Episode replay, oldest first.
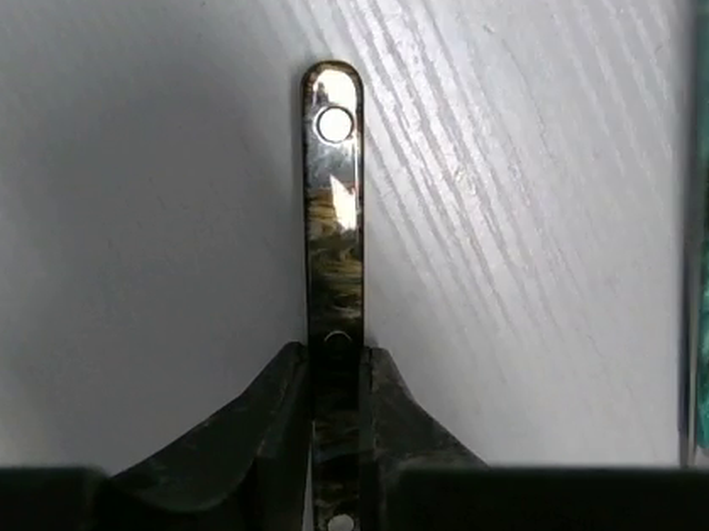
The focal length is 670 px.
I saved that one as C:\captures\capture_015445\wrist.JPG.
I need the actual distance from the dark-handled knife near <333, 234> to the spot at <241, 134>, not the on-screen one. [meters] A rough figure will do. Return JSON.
{"value_m": 0.03}
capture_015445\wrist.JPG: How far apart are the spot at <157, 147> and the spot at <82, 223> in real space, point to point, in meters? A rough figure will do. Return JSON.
{"value_m": 0.02}
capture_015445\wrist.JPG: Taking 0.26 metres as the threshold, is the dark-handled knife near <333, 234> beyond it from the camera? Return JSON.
{"value": false}
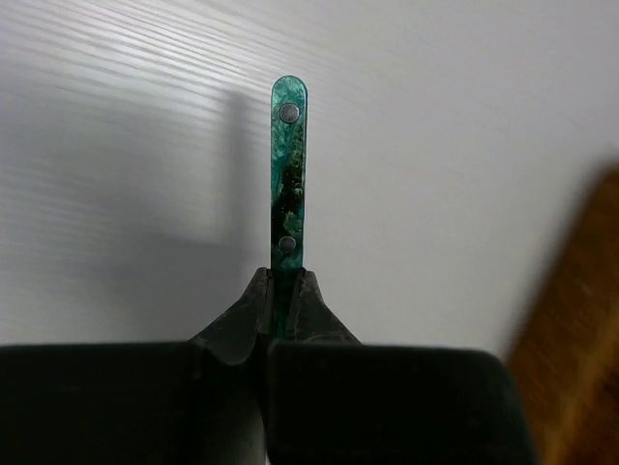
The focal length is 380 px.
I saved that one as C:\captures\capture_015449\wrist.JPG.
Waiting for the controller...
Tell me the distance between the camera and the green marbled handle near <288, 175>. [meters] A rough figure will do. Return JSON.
{"value_m": 0.12}
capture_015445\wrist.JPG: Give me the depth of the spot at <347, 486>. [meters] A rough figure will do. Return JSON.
{"value_m": 0.15}
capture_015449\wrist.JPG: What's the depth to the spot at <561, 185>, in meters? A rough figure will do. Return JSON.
{"value_m": 0.26}
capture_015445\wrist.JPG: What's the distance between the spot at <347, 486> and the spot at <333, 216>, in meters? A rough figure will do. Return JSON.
{"value_m": 0.06}
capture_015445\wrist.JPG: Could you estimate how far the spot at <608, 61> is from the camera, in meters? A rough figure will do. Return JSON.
{"value_m": 0.14}
